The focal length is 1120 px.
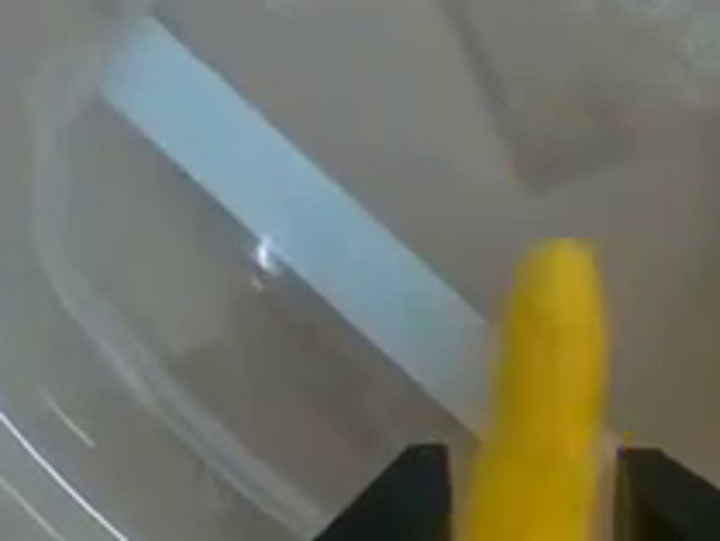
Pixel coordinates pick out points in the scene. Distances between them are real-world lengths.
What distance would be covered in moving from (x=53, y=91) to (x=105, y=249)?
23 millimetres

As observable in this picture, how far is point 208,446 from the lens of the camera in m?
0.15

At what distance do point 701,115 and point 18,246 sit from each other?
96 millimetres

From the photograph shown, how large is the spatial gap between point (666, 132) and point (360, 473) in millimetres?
64

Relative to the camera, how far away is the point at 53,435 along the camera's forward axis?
0.16 metres

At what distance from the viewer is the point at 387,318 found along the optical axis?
0.510 ft

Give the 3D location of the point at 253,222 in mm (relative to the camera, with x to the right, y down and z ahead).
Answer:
(-14, -7, 157)

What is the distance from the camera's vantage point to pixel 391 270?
0.16 meters

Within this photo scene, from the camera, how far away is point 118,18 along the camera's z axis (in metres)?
0.16

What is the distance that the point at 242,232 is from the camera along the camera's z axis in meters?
0.16

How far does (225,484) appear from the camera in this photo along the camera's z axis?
0.508 feet

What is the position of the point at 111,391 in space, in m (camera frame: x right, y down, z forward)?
(-0.033, 0.017, 0.156)

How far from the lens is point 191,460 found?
155 mm

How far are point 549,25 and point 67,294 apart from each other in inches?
3.01

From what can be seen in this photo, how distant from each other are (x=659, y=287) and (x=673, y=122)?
0.02 m

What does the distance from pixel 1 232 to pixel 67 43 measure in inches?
1.09

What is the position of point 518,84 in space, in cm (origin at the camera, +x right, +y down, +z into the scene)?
(2.2, -2.6, 15.7)

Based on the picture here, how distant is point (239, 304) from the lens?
0.16 meters
